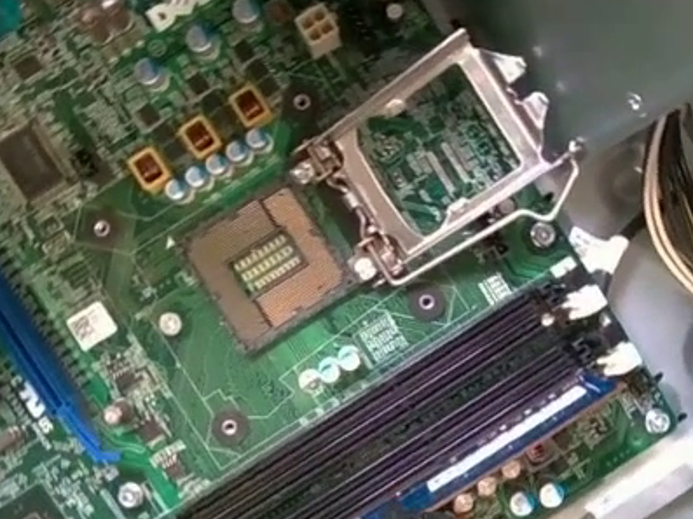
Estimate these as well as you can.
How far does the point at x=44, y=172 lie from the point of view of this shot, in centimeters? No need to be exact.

22

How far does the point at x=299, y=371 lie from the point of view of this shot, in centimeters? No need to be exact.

22

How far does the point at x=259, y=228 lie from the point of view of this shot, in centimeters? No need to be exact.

22

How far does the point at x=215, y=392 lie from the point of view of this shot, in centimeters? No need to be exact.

22

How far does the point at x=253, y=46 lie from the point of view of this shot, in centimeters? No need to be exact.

23

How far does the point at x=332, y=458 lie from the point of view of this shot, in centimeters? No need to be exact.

21

